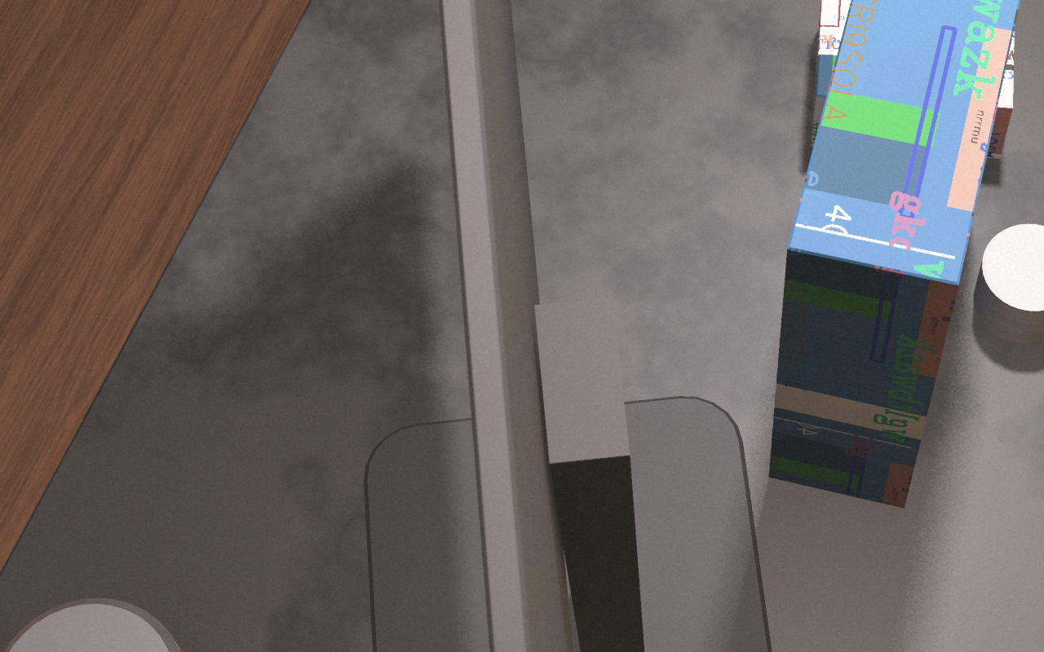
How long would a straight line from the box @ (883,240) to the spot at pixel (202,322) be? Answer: 14.8 in
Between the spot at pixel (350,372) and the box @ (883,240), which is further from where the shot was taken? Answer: the spot at pixel (350,372)
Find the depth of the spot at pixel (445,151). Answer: 41.0 in
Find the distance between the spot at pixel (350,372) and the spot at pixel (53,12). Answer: 43.2 in
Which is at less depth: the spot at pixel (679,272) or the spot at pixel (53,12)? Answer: the spot at pixel (679,272)
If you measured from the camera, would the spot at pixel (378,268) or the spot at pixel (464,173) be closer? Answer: the spot at pixel (464,173)
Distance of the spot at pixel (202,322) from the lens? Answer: 39.7 in
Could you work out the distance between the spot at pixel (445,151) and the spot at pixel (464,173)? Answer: 22.8 in
